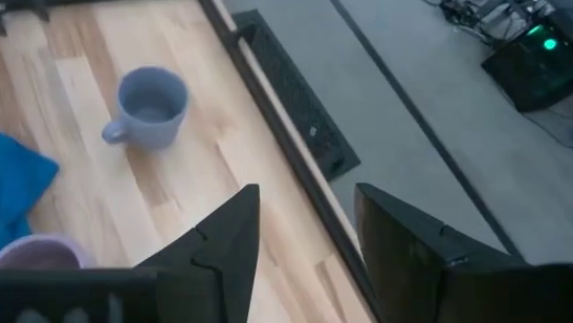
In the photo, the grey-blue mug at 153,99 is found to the left of the gripper.
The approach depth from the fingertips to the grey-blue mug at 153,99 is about 38.1 centimetres.
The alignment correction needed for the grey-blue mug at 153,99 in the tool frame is 18.6 centimetres left and 6.5 centimetres down.
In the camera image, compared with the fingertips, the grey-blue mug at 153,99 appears higher.
